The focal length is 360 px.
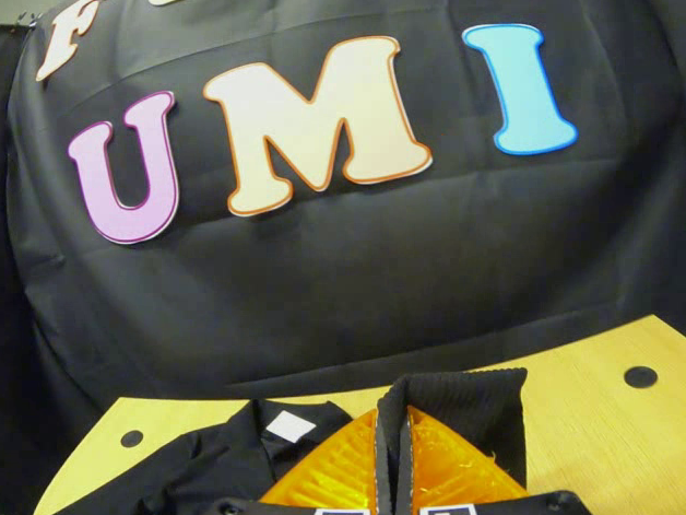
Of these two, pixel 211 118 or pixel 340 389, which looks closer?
pixel 211 118

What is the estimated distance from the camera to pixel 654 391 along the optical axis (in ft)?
1.025

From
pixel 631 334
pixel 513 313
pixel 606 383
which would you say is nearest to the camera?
pixel 606 383

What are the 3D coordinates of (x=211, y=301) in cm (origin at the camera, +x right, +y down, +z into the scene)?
(-25.6, 9.1, 66.3)

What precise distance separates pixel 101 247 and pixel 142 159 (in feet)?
0.800

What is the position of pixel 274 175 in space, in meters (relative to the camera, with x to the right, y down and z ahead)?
(-0.118, -0.161, 0.600)

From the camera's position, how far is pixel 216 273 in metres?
0.649

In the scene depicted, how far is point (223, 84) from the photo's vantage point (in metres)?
0.572

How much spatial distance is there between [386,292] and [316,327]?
0.153m

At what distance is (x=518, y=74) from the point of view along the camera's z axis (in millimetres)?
534

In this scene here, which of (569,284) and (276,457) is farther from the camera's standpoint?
(569,284)

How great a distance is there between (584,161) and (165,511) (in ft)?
3.049

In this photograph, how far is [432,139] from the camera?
576mm

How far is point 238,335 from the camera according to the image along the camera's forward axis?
0.677 m

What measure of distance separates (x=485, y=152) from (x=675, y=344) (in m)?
0.497

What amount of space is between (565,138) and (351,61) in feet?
1.377

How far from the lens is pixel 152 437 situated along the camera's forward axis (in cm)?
49.1

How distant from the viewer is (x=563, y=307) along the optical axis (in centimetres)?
63.8

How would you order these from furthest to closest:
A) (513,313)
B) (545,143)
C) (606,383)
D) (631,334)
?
1. (513,313)
2. (545,143)
3. (631,334)
4. (606,383)

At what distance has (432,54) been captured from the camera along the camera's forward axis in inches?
21.43

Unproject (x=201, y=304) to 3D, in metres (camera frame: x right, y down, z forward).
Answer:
(-0.280, 0.099, 0.666)

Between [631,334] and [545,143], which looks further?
[545,143]

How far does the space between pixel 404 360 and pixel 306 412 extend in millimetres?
260
